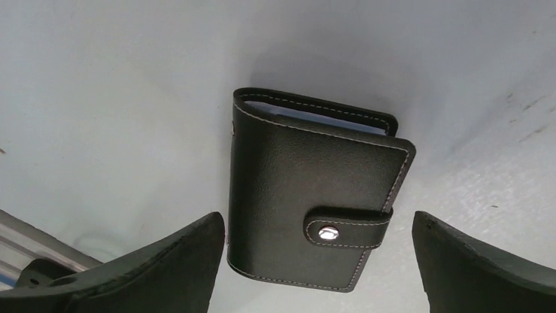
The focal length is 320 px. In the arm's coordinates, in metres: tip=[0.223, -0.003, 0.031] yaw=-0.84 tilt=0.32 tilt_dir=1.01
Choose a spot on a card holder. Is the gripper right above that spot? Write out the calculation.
Card holder: at (316, 196)
Spot straight below the gripper: (317, 219)
Offset right in the image ≈ -0.001 m
Offset up in the image ≈ 0.011 m
Image right, in the arm's axes = (cos(yaw), sin(yaw)) = (cos(-0.84), sin(-0.84)) = (0.667, -0.745)
Image up, in the arm's axes = (-sin(yaw), cos(yaw)) = (0.745, 0.667)
Move = offset right · image right + offset up · image up = -0.001 · (0.667, -0.745) + 0.011 · (0.745, 0.667) = (0.008, 0.008) m
Target = tip + move = (0.223, -0.003) + (0.008, 0.008) = (0.231, 0.005) m
Distance to move = √(0.008² + 0.008²) = 0.011 m
Lined up (within 0.02 m)? 0.011 < 0.02, so yes
